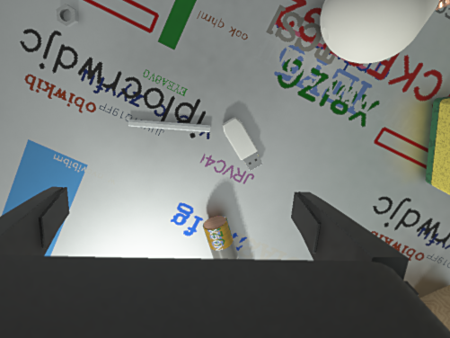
Within 2 cm, is the end effector aimed at the USB stick?
(1) No
(2) Yes
Answer:
1
Within 4 cm, is the end effector aimed at the battery?
(1) No
(2) Yes
Answer:
1
Give the fingertip-relative position of the bulb, gripper frame.
(1) right by 11.5 cm, down by 9.0 cm, forward by 5.7 cm
(2) right by 11.5 cm, up by 9.0 cm, forward by 5.7 cm
(3) left by 11.5 cm, up by 9.0 cm, forward by 5.7 cm
(4) left by 11.5 cm, down by 9.0 cm, forward by 5.7 cm
Answer:
2
